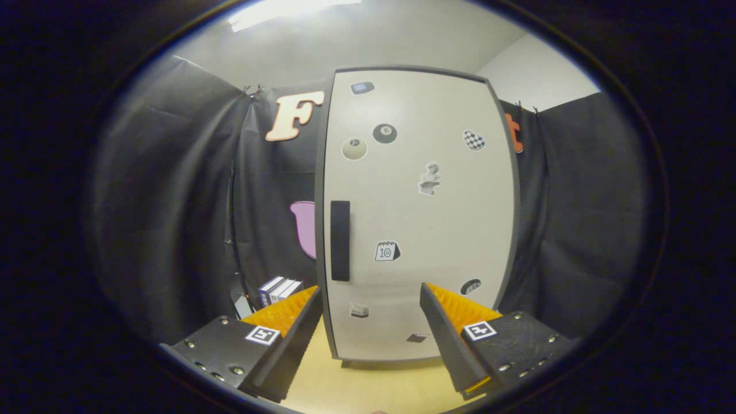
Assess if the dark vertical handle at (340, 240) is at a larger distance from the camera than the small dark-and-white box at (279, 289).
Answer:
nope
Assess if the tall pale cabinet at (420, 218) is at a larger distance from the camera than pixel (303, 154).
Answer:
nope
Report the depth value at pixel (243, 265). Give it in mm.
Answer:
739 millimeters
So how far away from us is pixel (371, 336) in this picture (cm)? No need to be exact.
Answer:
33 centimeters
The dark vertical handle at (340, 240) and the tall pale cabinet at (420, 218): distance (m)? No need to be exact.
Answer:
0.14 meters
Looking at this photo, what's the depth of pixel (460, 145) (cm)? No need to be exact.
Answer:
30 centimeters
